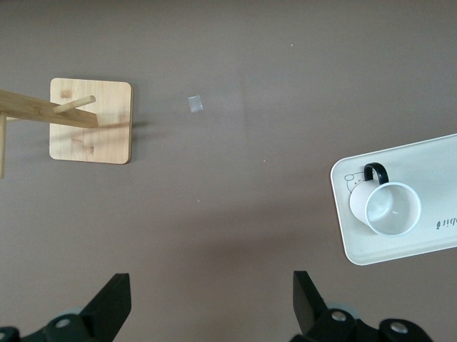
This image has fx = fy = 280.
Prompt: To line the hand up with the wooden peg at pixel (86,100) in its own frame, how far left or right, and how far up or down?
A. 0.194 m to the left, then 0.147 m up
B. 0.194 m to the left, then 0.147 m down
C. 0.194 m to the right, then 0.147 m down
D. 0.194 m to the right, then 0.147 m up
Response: A. 0.194 m to the left, then 0.147 m up

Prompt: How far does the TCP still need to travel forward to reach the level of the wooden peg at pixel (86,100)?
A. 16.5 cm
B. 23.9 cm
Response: B. 23.9 cm

